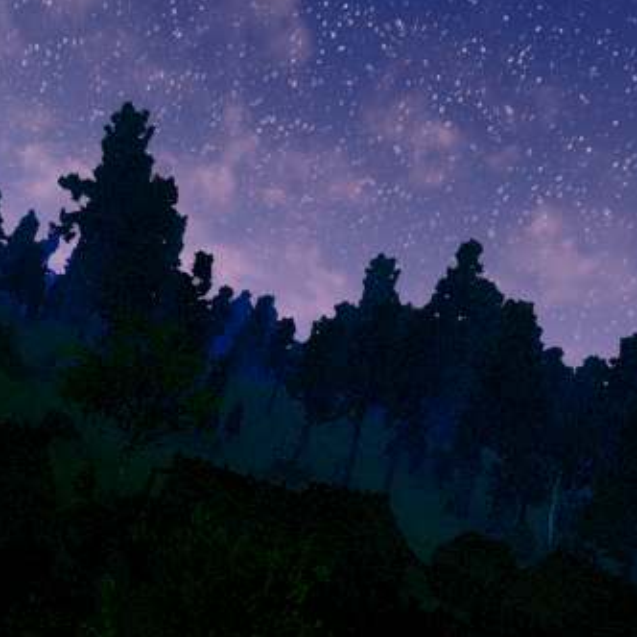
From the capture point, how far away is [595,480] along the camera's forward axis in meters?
85.9

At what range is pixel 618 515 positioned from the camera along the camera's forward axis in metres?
83.1

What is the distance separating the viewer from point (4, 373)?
7332cm

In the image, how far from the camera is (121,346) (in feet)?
151

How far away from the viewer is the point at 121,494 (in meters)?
55.5
